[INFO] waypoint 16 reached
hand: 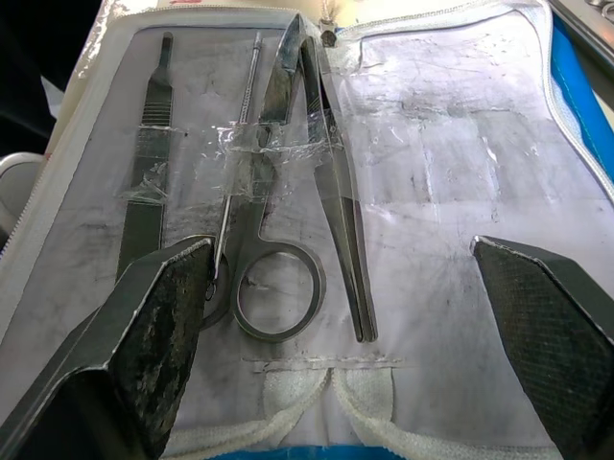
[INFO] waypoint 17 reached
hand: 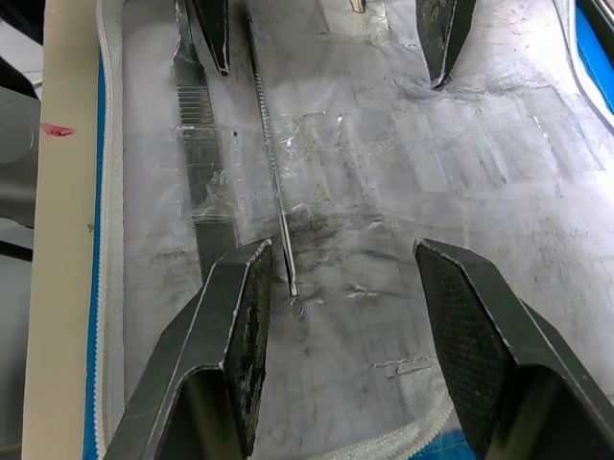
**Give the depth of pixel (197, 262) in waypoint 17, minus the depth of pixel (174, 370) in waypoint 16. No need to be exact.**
36 millimeters

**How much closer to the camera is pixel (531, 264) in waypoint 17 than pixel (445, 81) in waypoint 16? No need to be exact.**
25 millimeters

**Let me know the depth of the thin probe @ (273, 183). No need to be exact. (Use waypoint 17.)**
121 millimeters

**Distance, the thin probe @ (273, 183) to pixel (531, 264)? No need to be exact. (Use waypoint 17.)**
89 millimeters

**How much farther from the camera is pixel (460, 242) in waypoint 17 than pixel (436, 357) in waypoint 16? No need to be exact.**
29 millimeters

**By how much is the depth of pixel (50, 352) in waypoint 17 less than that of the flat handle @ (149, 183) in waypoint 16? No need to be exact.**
25 millimeters

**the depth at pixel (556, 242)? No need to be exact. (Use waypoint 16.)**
109 millimeters

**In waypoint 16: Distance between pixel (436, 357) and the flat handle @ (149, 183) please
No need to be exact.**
99 millimeters

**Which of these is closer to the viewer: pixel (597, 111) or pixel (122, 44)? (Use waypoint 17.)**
Pixel (122, 44)

